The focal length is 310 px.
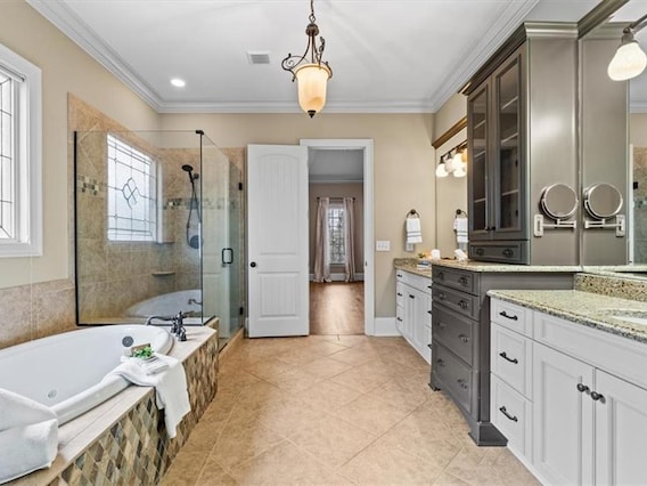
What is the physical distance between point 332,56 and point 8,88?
232cm

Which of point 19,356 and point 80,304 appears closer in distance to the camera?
point 19,356

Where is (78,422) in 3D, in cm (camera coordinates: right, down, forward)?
(-90, 66, 112)

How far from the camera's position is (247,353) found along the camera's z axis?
10.5ft

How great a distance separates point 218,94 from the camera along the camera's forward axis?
348 centimetres

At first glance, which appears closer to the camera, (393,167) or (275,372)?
(275,372)

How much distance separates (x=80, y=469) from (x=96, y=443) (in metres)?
0.08

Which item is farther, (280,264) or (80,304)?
(280,264)

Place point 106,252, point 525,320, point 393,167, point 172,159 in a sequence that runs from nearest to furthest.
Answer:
point 525,320, point 106,252, point 172,159, point 393,167

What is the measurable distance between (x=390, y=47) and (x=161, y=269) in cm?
300

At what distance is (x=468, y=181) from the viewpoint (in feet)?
8.65

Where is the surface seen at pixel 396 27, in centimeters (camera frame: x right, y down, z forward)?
(56, -166, 244)

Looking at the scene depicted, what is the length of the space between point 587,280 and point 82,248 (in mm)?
3394

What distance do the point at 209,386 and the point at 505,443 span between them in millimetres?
1874

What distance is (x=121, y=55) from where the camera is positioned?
2.72 m

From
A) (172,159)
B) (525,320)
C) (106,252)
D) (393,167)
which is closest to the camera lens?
(525,320)

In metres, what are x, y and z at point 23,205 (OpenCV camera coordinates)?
(-1.89, -0.23, 1.91)

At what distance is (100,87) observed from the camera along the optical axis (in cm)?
266

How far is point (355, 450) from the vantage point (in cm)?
174

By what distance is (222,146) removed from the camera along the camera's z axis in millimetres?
3784

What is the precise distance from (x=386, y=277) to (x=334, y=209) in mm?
4889

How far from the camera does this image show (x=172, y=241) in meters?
3.21

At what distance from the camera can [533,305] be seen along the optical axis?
1.46m
